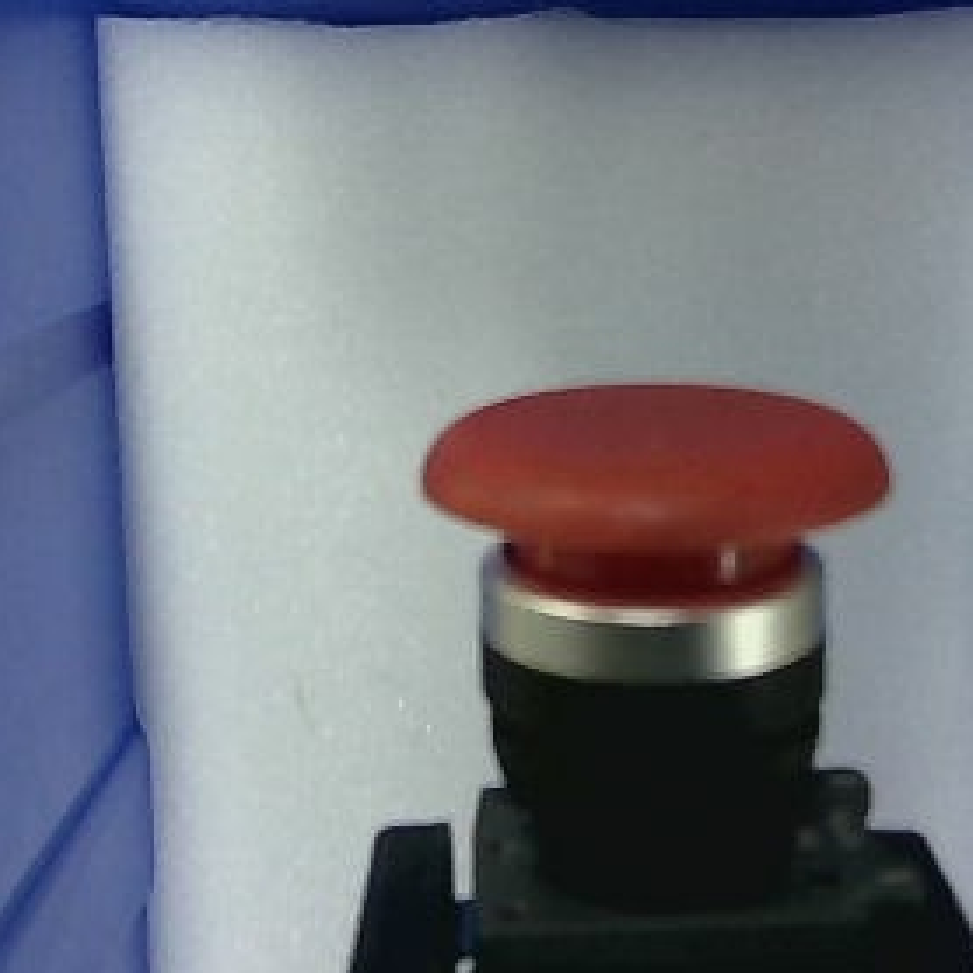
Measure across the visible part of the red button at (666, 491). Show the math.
Actual span ≈ 4.1 cm
Endpoints: (428, 491), (883, 491)
Span in the image = 883 - 428 = 455 px
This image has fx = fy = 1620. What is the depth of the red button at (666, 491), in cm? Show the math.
Distance from the camera = focal length × actual span / span in the image = 1620 × 4.1 / 455 = 14.6 cm
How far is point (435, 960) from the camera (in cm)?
13.1
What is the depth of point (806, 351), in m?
0.31
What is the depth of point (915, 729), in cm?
31.8
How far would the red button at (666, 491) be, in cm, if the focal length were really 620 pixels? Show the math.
Distance from the camera = focal length × actual span / span in the image = 620 × 4.1 / 455 = 5.6 cm
